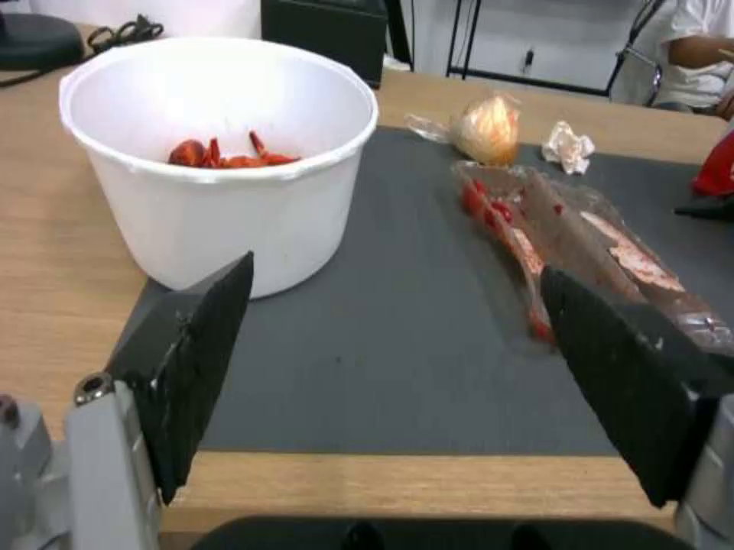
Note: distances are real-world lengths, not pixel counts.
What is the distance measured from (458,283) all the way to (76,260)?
1.019ft

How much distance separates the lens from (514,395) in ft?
0.835

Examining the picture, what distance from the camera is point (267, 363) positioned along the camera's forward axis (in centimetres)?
24.6

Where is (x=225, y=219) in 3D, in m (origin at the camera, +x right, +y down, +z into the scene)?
(-0.084, -0.025, 0.226)

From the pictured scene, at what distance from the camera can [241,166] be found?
15.15 inches

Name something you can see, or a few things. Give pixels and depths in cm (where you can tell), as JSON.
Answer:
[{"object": "small clear bag", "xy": [485, 127]}, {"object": "clear hinged tray", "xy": [566, 237]}, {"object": "crumpled tissue", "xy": [568, 146], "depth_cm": 50.2}]

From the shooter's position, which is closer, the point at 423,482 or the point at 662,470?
the point at 662,470

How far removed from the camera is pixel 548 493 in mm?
214

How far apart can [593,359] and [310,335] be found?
0.637 feet

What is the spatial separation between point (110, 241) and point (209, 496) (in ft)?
0.673

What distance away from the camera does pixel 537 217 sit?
1.276 feet

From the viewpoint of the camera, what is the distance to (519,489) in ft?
0.701

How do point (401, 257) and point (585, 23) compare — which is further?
point (585, 23)

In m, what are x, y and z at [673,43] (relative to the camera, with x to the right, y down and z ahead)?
(1.437, -0.808, 1.696)

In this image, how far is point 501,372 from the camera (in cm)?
26.6

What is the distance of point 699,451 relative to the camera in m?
0.076

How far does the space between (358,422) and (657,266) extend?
30.9cm

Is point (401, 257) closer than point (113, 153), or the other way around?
point (113, 153)
